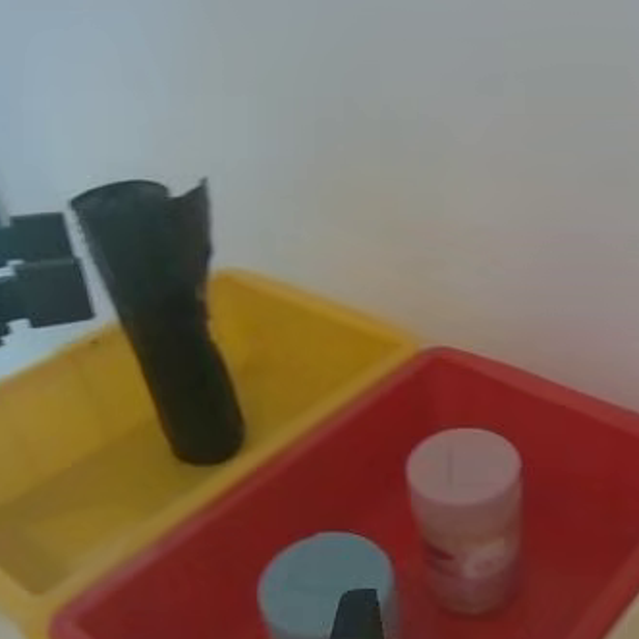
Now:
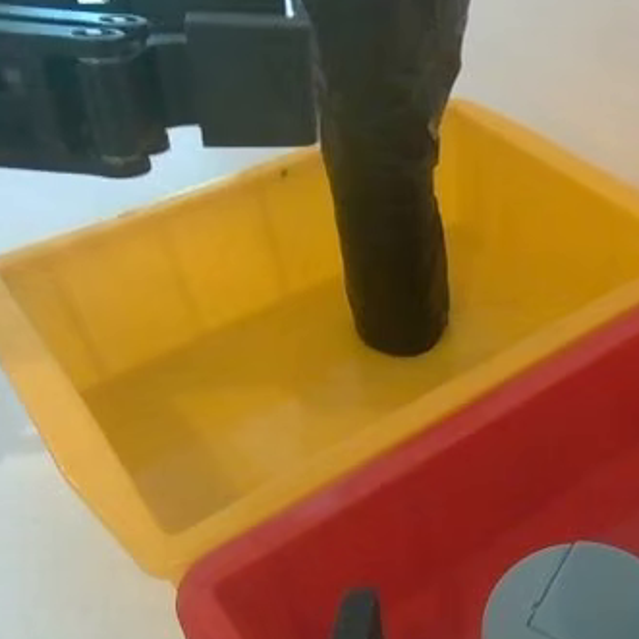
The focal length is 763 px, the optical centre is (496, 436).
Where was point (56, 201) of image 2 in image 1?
out of view
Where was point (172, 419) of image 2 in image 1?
[27, 544]
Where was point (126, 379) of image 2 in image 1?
out of view
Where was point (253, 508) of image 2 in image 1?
[99, 567]
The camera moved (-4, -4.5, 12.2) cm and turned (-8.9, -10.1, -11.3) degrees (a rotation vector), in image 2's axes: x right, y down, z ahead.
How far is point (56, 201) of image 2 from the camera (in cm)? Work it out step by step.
In image 1: out of view, so can't triangulate
Estimated depth ≈ 43.8 cm
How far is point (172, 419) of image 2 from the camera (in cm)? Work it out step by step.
In image 1: (27, 544)
Lens distortion: small
Corrected for the turn = (27, 544) rotated by (8.9, 10.1, 11.3) degrees = (196, 348)
Shift in y = 348 − 419 = -71 px
Pixels from centre = 348 − 436 = -88 px
Depth = (focal length × move down − pixels from centre × move ahead) ÷ shift = (763 × (-4.5) − (-88) × 12.2) ÷ (-71) = (-3433.5 − (-1073.6)) ÷ (-71) = -2359.9 ÷ (-71) = 33.2 cm
